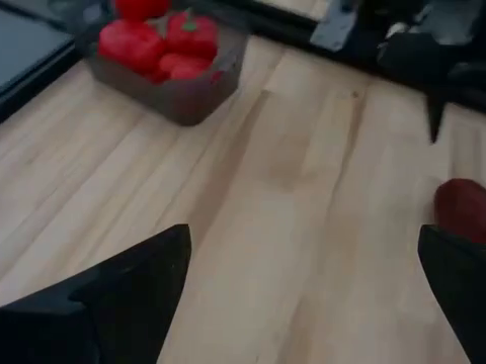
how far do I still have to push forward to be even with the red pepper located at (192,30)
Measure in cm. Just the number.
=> 33.7
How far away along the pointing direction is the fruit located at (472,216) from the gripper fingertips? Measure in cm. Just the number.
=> 20.7
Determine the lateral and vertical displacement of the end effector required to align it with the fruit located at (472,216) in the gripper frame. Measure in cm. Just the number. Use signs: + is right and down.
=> [18.6, 8.9]
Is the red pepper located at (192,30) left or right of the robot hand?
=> left
